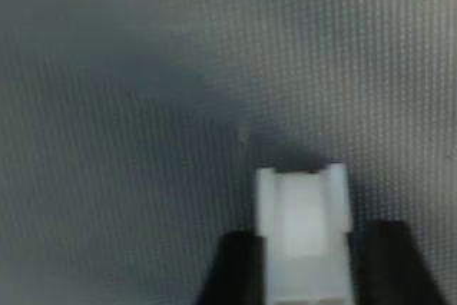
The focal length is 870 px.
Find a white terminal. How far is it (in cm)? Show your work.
Pixel: (304, 208)
Opposite edges: (266, 287), (350, 280)
Size in pixels = sqrt((350 - 266)^2 + (287 - 280)^2) = 84 px
True size: about 1.0 cm
Distance from the camera = focal length * true size / size in pixels = 870 * 1.0 / 84 = 10.4 cm
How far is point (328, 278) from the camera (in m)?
0.106
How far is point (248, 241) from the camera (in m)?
0.111
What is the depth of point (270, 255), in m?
0.108
